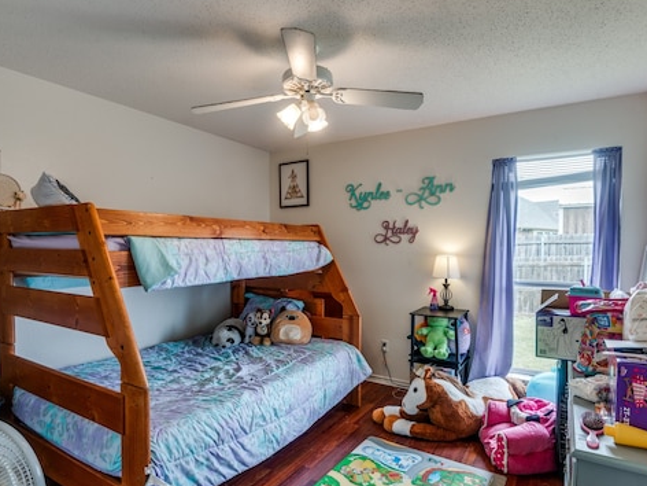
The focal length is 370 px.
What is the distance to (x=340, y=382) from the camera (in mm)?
2775

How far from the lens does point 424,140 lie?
3423 mm

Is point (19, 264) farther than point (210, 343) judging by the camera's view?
No

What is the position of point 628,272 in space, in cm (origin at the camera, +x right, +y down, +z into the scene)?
(224, 22, 266)

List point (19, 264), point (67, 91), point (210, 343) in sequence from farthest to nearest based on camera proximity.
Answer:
point (210, 343) → point (67, 91) → point (19, 264)

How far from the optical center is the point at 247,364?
257 centimetres

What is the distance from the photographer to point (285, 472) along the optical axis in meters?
2.17

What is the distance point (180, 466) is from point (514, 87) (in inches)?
117

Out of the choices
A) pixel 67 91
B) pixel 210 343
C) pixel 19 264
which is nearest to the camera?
pixel 19 264

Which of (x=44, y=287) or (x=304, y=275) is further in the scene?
(x=304, y=275)

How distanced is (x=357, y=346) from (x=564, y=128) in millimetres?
2375

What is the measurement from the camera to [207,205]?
3586 mm

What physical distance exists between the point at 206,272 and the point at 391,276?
6.53 feet

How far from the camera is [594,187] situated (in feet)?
9.03

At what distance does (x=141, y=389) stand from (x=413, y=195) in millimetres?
2732

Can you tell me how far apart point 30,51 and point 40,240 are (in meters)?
1.06

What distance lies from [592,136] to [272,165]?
3.02m

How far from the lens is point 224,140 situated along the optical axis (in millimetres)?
3756

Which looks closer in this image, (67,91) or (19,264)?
(19,264)

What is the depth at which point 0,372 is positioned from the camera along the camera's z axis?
216 centimetres

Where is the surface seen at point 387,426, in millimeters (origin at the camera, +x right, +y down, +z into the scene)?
(471, 1349, 2647)

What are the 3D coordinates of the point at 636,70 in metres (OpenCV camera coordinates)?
(1.93, -1.05, 2.29)

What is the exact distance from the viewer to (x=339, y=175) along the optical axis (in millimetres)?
3851
